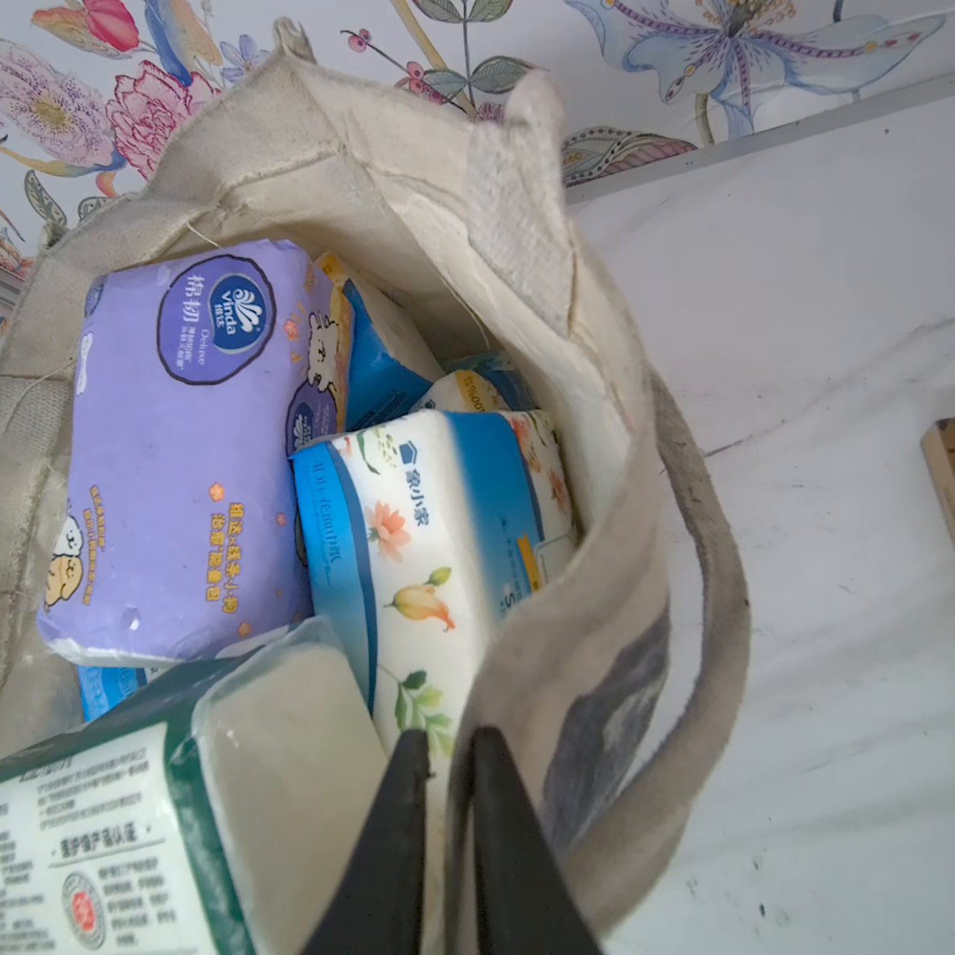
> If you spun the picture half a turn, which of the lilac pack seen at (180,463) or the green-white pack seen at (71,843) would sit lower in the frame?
The lilac pack.
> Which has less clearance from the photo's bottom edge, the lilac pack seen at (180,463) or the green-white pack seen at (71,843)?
The green-white pack.
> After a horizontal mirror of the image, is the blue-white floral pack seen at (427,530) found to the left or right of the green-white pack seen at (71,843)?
Left.
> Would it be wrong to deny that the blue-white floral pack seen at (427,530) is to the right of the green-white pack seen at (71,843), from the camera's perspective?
Yes.
